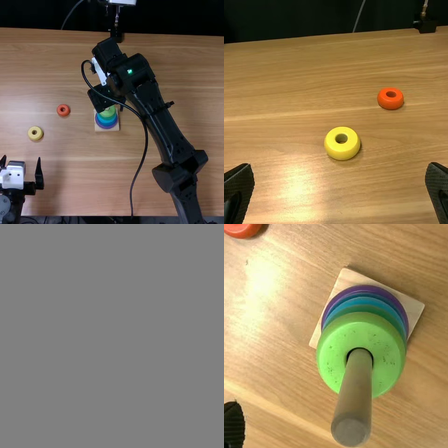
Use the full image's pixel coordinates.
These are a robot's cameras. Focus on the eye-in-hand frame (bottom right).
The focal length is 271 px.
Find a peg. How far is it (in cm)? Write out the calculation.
Location: (355, 394)
Endpoints: (338, 394), (371, 402)
Apparent span = sqrt((371 - 338)**2 + (402 - 394)**2) = 34 px
Physical span ~ 1.4 cm
Depth = focal length * physical span / apparent span = 271 * 1.4 / 34 = 11.2 cm
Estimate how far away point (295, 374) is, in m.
0.288
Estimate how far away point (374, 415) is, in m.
0.293
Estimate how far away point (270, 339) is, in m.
0.282
